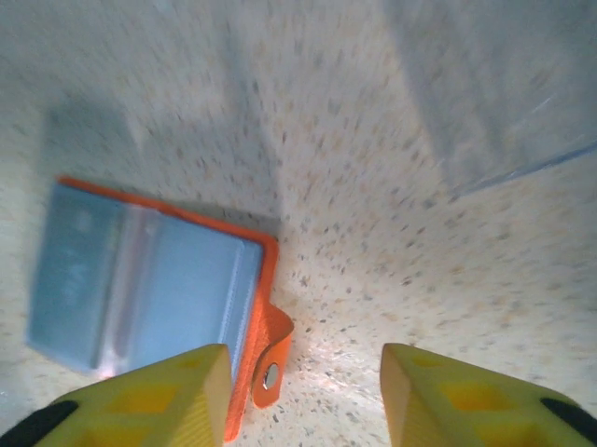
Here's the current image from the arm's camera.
**i need the depth for the point at 206,274
Report lengths in cm. Tell me briefly.**
Maybe 16.9 cm.

**i need the depth for the point at 403,422
Report lengths in cm. Tell me briefly.**
Maybe 7.5 cm.

**i need the depth for the point at 265,94
Report lengths in cm. Tell me briefly.**
Maybe 17.3 cm.

**i need the depth for the point at 406,60
Report lengths in cm. Tell me briefly.**
Maybe 15.5 cm.

**i need the depth for the point at 562,282
Report lengths in cm. Tell me briefly.**
Maybe 14.0 cm.

**i need the depth for the point at 284,297
Report lengths in cm. Tell me briefly.**
Maybe 17.3 cm.

**Is the point at 414,100 out past 20 cm from the camera? Reply YES or NO.**
NO

